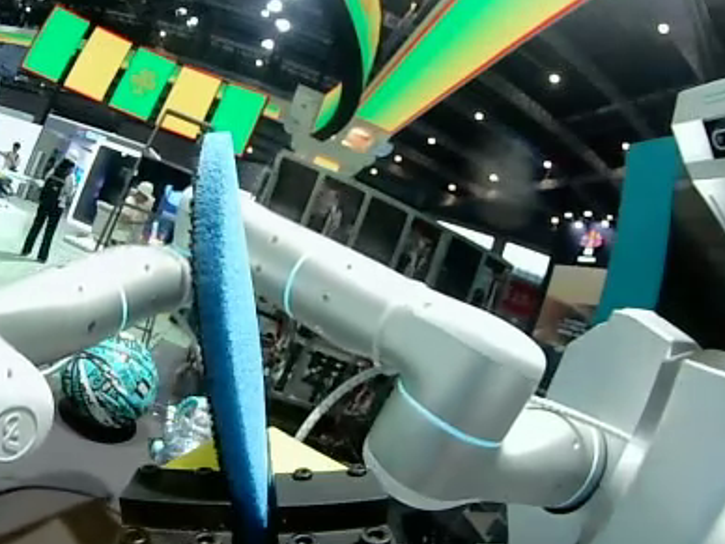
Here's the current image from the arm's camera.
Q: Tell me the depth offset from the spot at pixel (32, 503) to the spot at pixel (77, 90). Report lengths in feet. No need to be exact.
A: 16 ft.
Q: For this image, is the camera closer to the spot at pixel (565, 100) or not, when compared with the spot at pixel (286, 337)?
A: No.
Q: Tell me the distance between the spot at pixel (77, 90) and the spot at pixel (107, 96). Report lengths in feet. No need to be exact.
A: 2 ft.
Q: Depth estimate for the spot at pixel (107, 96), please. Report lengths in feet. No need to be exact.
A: 18 ft.
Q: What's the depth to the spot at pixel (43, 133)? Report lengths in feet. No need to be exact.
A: 16 ft.
